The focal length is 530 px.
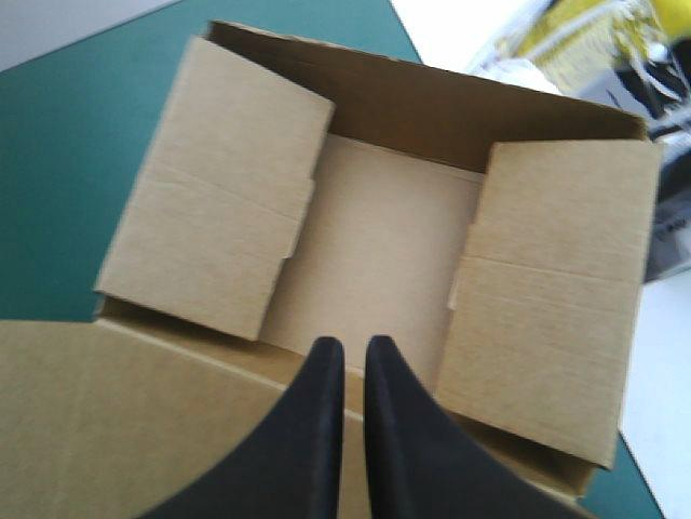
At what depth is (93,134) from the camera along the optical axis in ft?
1.554

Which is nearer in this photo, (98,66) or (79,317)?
(79,317)

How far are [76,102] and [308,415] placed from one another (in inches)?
19.22

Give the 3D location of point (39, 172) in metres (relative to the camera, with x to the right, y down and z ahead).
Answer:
(-0.265, -0.054, 0.469)

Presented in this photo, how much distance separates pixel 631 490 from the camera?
0.347 m

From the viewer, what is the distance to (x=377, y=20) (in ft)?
1.554

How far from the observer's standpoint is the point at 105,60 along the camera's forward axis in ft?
1.627

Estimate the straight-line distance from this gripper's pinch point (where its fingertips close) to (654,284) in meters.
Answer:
0.339

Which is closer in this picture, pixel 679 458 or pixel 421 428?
pixel 421 428

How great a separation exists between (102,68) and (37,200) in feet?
0.438

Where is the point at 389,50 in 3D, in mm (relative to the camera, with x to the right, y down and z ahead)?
(39, -159, 462)

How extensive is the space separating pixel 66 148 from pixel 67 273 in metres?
0.114

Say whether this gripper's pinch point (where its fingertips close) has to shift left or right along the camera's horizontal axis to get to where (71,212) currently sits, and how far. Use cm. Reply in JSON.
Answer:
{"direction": "left", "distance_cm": 23.1}

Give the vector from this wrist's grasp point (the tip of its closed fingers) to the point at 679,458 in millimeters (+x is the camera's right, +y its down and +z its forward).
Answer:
(216, 114, 226)

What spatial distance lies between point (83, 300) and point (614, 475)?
405 millimetres

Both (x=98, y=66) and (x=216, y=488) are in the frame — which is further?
(x=98, y=66)

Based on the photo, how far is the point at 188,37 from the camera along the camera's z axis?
494 millimetres

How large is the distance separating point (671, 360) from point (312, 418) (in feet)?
1.204

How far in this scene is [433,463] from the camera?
0.236 ft

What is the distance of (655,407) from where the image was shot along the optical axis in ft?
1.179

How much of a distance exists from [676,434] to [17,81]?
607 mm

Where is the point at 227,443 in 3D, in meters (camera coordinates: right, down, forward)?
(-0.054, 0.097, 0.248)

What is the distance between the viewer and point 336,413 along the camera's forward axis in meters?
0.094

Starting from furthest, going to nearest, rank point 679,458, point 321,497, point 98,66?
point 98,66 > point 679,458 > point 321,497

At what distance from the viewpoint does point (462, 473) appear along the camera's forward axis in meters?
0.069

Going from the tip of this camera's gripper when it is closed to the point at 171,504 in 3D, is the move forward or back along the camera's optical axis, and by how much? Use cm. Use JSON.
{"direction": "back", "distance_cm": 6.1}

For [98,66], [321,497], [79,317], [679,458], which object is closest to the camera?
[321,497]
